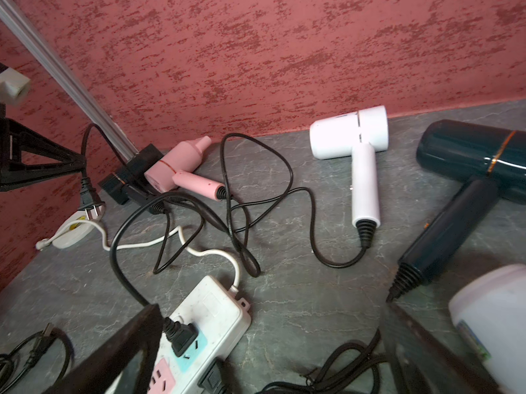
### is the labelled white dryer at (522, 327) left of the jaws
no

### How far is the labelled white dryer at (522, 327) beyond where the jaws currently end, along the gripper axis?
1.1 inches

